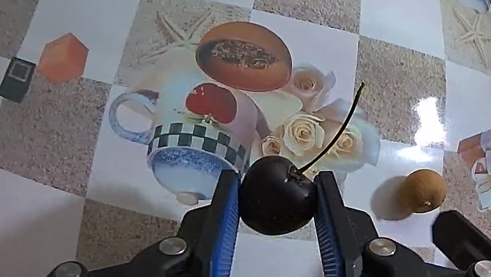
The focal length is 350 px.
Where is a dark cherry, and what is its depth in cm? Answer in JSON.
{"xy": [277, 199], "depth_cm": 10.8}
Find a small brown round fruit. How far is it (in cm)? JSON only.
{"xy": [423, 191], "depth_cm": 16.8}
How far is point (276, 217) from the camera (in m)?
0.109
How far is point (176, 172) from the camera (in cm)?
16.7
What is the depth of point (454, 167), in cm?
19.8
